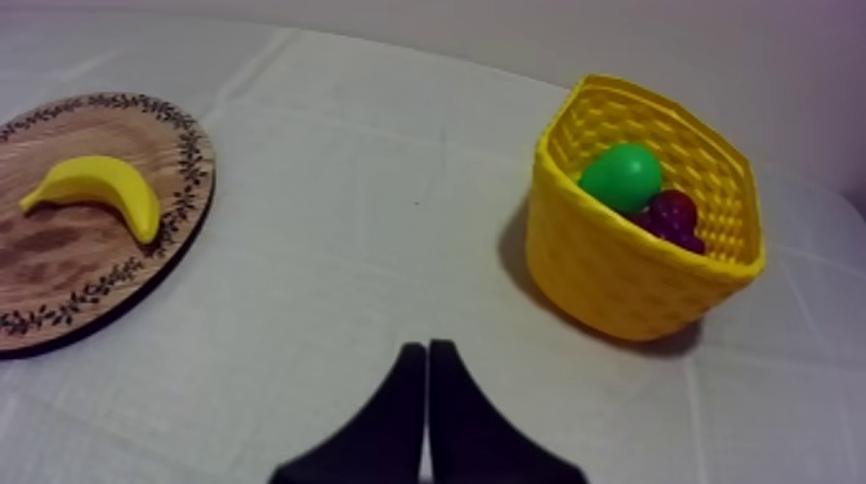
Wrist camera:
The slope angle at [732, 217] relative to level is 74 deg.
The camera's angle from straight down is 45 deg.
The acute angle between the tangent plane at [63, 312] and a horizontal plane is 9 deg.
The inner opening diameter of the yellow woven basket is 8.5 inches.
